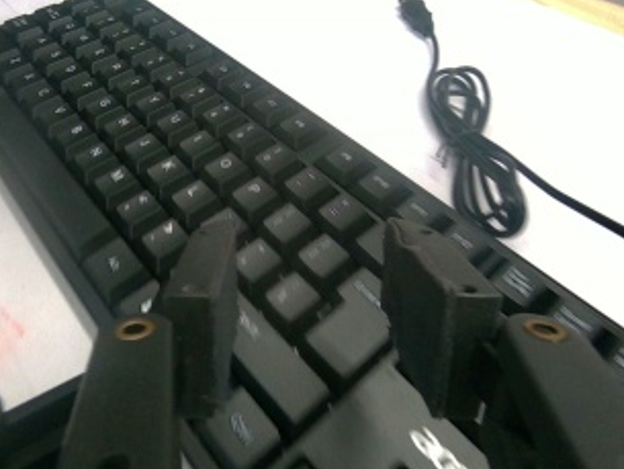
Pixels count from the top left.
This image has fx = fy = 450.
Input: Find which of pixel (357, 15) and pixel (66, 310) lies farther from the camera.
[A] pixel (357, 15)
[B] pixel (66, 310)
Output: A
